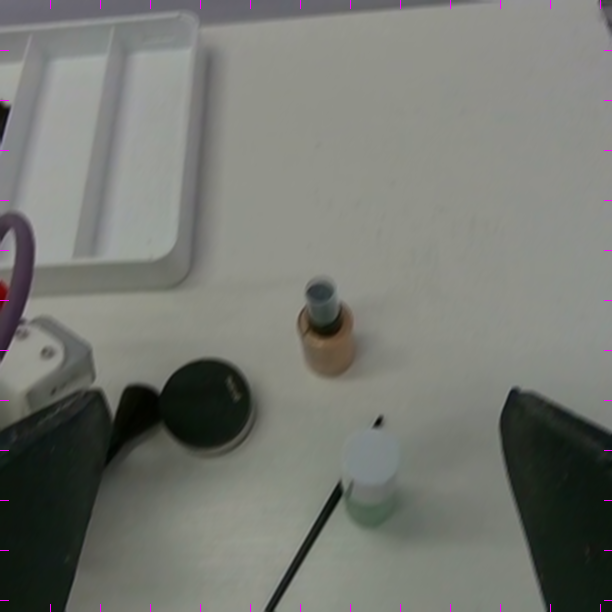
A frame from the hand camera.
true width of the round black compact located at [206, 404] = 68 millimetres
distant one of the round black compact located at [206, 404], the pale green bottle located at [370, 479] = the round black compact
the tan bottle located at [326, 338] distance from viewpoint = 425 millimetres
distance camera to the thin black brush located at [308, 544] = 417 millimetres
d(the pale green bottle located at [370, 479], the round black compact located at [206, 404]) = 158 millimetres
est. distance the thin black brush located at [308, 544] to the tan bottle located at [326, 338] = 131 millimetres
